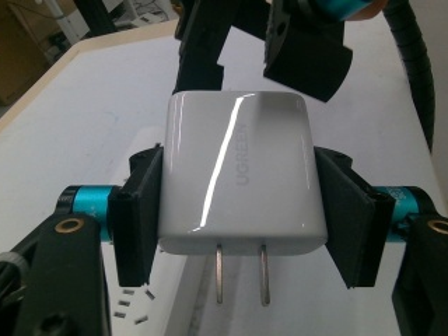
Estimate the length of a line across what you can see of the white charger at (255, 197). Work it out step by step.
Physical size ≈ 5.0 cm
Endpoints: (161, 196), (320, 199)
Size in the image = √((320 - 161)² + (199 - 196)²) = 159 px
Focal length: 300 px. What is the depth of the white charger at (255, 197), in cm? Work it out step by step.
Depth = focal length · physical size / size in the image = 300 · 5.0 / 159 = 9.4 cm
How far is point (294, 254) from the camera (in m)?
0.10
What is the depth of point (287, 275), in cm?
18.6
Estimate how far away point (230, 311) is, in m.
0.18
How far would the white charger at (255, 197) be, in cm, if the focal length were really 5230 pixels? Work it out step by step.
Depth = focal length · physical size / size in the image = 5230 · 5.0 / 159 = 164.5 cm
